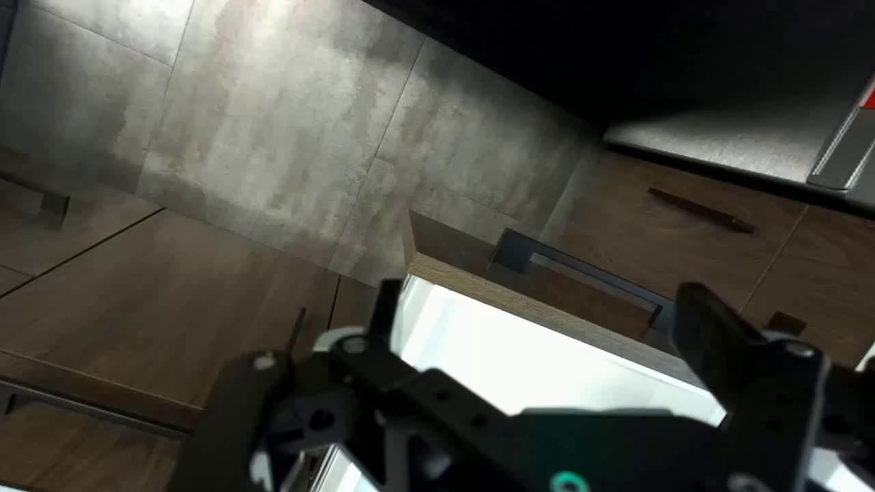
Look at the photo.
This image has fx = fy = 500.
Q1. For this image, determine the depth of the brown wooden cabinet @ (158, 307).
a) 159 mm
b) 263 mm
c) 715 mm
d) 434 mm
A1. c

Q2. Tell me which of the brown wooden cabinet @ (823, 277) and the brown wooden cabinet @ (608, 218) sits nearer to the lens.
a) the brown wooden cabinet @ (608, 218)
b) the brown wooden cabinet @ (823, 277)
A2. b

